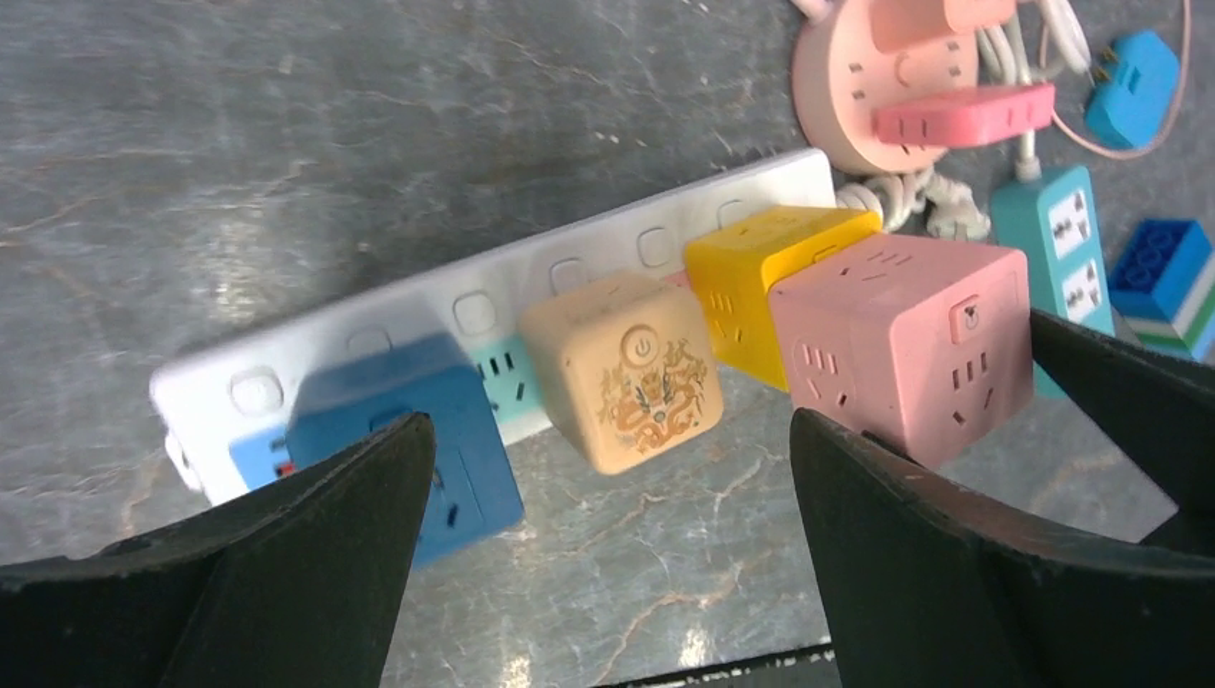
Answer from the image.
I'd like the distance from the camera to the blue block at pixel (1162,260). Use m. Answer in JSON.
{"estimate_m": 0.437}

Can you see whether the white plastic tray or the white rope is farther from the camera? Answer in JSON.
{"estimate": "white rope"}

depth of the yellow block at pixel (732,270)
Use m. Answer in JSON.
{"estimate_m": 0.239}

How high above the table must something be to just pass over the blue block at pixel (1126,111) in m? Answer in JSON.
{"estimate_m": 0.016}

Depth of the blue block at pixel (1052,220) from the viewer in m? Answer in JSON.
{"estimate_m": 0.372}

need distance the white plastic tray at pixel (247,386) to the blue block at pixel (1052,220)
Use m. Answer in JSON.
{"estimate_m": 0.433}

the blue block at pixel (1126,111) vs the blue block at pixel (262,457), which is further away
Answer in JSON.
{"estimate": "blue block at pixel (1126,111)"}

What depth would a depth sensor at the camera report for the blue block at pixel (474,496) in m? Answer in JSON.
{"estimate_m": 0.198}

